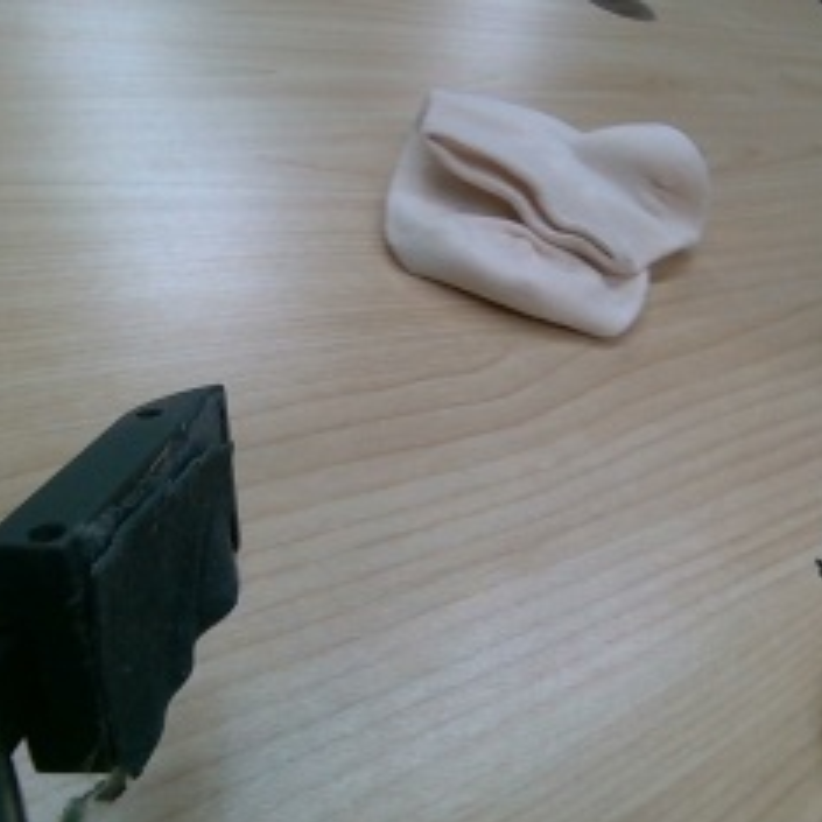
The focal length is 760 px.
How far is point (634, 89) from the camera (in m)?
0.351
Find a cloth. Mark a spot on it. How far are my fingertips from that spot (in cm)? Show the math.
Where the fingertips would meet: at (526, 433), depth: about 11.2 cm
Cloth: at (536, 208), depth: about 22.3 cm
Forward = object depth - fingertip depth = 22.3 - 11.2 = 11.1 cm
Right of the fingertips: about 1.3 cm
Down from the fingertips: about -6.4 cm
Distance = sqrt(forward^2 + right^2 + down^2) = sqrt(11.1^2 + 1.3^2 + (-6.4)^2) = 12.9 cm
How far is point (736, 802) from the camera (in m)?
0.129
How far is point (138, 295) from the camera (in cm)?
17.6
